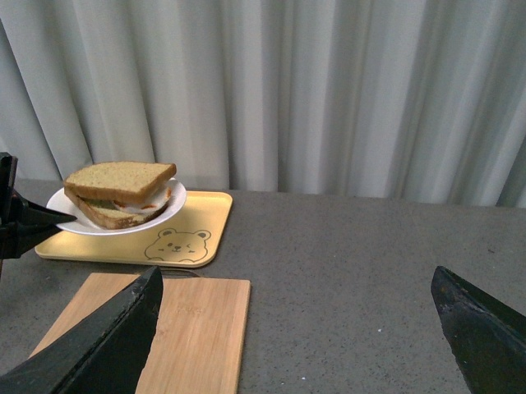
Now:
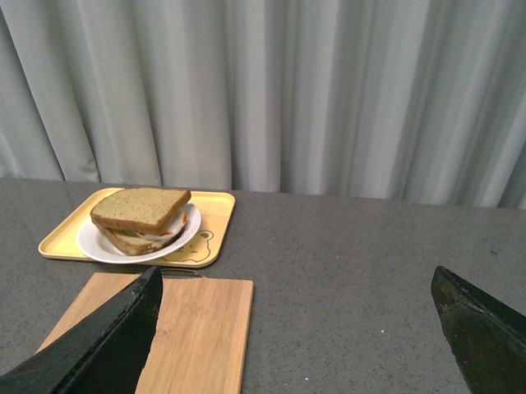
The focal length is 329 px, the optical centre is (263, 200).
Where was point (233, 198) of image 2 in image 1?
[231, 197]
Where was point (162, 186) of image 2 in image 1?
hidden
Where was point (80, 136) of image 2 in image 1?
[78, 136]
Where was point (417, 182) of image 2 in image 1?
[415, 181]
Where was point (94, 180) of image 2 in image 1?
hidden
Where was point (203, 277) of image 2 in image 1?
[200, 276]
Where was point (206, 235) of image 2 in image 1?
[203, 235]
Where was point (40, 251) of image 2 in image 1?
[37, 252]
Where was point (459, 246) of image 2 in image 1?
[456, 245]
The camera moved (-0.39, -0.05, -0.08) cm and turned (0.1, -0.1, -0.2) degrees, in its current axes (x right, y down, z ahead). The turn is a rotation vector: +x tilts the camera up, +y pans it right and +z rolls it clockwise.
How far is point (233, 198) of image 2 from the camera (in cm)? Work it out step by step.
Match in image 1: (231, 197)
Lens distortion: small
With the camera's turn undone = (231, 197) rotated by (-0.1, 0.1, 0.2) degrees = (232, 197)
Shift in x = 232 − 233 = -1 px, too small to triangulate
Depth by eye ≈ 69.2 cm
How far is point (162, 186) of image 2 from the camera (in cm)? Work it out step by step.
Match in image 1: hidden, so can't triangulate
Depth by eye ≈ 76.7 cm
